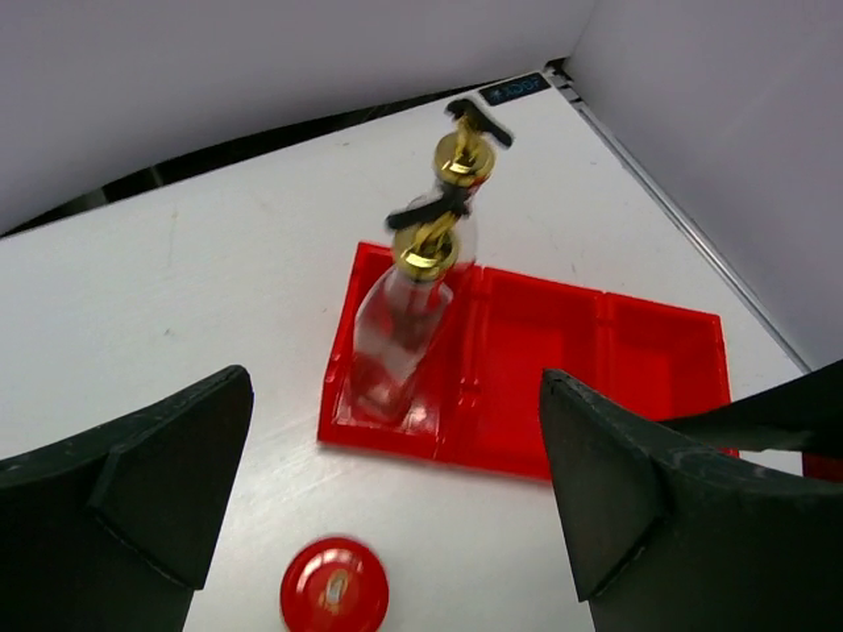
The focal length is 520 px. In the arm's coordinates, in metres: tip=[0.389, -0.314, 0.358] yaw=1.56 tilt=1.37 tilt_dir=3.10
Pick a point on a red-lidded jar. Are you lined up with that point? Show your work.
Red-lidded jar: at (336, 585)
Going straight down, the gripper lands at: (341, 521)
Gap right in the image ≈ -0.005 m
Gap up in the image ≈ -0.052 m
Image right, in the arm's axes = (cos(yaw), sin(yaw)) = (cos(1.56), sin(1.56)) = (0.011, 1.000)
Image up, in the arm's axes = (-sin(yaw), cos(yaw)) = (-1.000, 0.011)
Move = gap right × image right + gap up × image up = -0.005 × (0.011, 1.000) + (-0.052) × (-1.000, 0.011) = (0.052, -0.006) m
New position = tip + move = (0.389, -0.314) + (0.052, -0.006) = (0.441, -0.320) m
Length of the move = √(0.052² + (-0.006)²) = 0.052 m
Lined up (within 0.02 m)? 0.052 ≥ 0.02, so no
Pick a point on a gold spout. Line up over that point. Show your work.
Gold spout: at (426, 253)
Going straight down, the gripper lands at: (341, 521)
Gap right in the image ≈ 0.025 m
Gap up in the image ≈ 0.098 m
Image right, in the arm's axes = (cos(yaw), sin(yaw)) = (cos(1.56), sin(1.56)) = (0.011, 1.000)
Image up, in the arm's axes = (-sin(yaw), cos(yaw)) = (-1.000, 0.011)
Move = gap right × image right + gap up × image up = 0.025 × (0.011, 1.000) + 0.098 × (-1.000, 0.011) = (-0.098, 0.026) m
New position = tip + move = (0.389, -0.314) + (-0.098, 0.026) = (0.291, -0.288) m
Length of the move = √((-0.098)² + 0.026²) = 0.101 m
Lined up before moving (within 0.02 m)? 0.101 ≥ 0.02, so no
